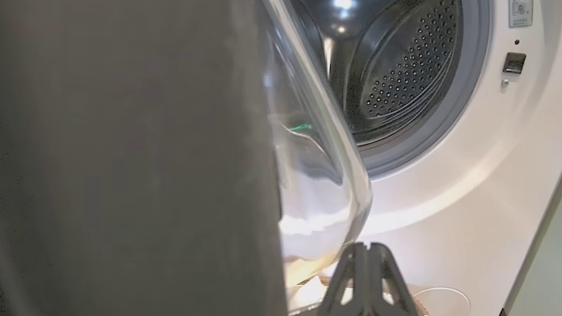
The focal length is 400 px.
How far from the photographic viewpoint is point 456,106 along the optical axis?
1.428 ft

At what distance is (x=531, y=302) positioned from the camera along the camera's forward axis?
53.9 centimetres

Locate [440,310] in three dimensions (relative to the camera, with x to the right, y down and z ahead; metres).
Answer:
(0.249, 0.245, 0.577)

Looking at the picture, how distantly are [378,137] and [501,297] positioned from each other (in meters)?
0.32

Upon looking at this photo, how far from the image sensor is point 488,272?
524 mm

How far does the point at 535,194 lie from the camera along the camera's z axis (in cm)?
44.9

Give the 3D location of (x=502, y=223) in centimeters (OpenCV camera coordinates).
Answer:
(29.3, 8.6, 47.8)

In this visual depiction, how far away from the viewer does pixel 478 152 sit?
0.45 meters

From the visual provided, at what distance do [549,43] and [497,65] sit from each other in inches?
2.20

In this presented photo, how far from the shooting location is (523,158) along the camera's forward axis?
16.94 inches

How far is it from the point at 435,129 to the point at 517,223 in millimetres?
179

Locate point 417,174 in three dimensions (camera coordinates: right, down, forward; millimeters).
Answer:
(172, 21, 486)

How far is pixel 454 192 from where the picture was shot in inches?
18.78

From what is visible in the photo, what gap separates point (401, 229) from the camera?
513 millimetres

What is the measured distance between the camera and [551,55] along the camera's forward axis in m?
0.38
